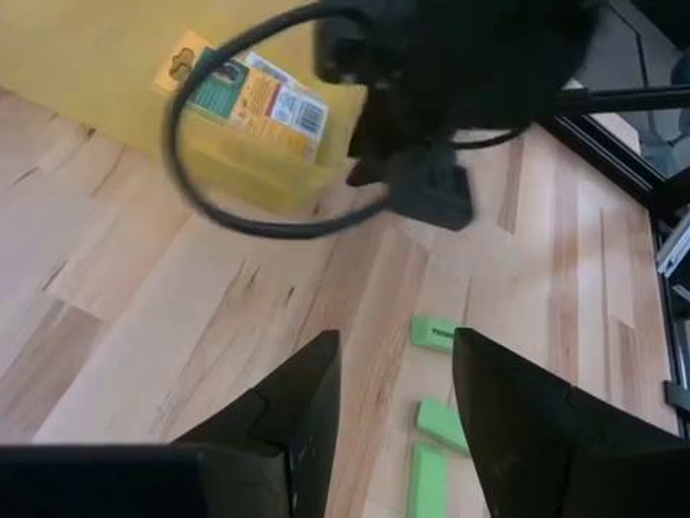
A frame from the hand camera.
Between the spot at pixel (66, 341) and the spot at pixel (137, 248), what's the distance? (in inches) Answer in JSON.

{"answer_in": 2.6}

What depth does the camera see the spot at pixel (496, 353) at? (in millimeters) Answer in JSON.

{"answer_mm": 89}

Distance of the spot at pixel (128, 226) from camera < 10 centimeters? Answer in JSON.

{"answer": false}

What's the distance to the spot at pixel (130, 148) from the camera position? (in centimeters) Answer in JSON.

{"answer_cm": 30.8}

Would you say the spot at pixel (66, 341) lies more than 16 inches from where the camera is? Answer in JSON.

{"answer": false}

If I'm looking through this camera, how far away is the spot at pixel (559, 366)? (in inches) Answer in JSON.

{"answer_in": 16.1}

